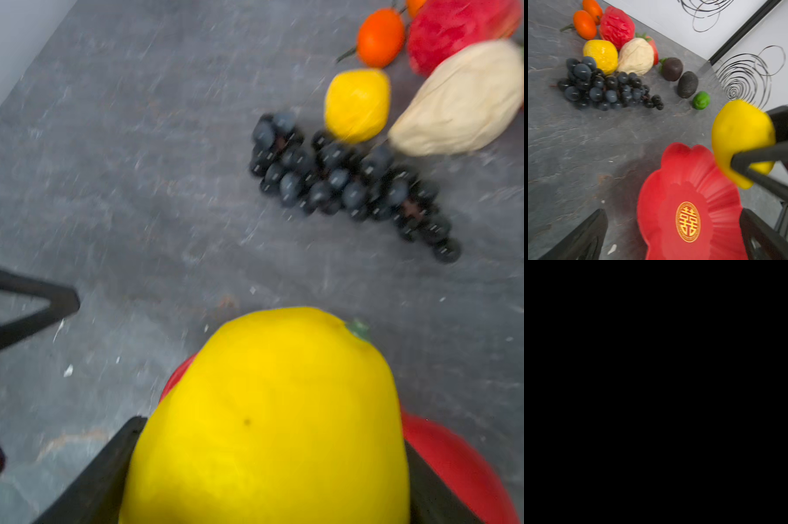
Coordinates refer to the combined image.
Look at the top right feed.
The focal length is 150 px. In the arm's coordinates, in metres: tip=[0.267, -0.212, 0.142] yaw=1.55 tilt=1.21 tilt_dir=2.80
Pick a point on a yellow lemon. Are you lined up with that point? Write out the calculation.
Yellow lemon: pixel (742, 137)
Where the gripper would land if it went straight down: (603, 227)
Error right in the picture ≈ 0.055 m
Error up in the picture ≈ 0.061 m
Picture right, in the arm's axes = (cos(yaw), sin(yaw)) = (cos(1.55), sin(1.55)) = (0.021, 1.000)
Picture up, in the arm's axes = (-sin(yaw), cos(yaw)) = (-1.000, 0.021)
Move = error right × picture right + error up × picture up = 0.055 × (0.021, 1.000) + 0.061 × (-1.000, 0.021) = (-0.060, 0.056) m
Target = tip + move = (0.267, -0.212) + (-0.060, 0.056) = (0.207, -0.156) m
Length of the move = √((-0.060)² + 0.056²) = 0.082 m
Lined up (within 0.02 m)? 0.082 ≥ 0.02, so no
